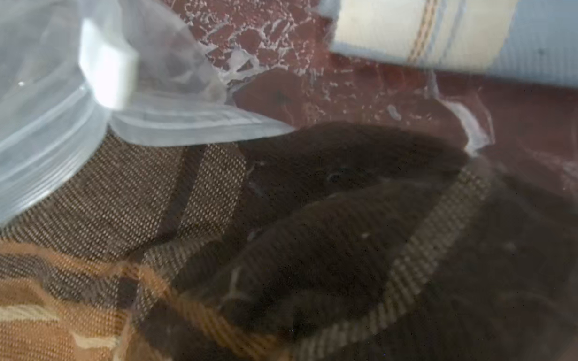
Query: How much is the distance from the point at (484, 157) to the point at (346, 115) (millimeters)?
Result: 76 millimeters
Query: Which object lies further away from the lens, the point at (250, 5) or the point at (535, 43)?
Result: the point at (250, 5)
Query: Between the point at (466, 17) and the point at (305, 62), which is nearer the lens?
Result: the point at (466, 17)
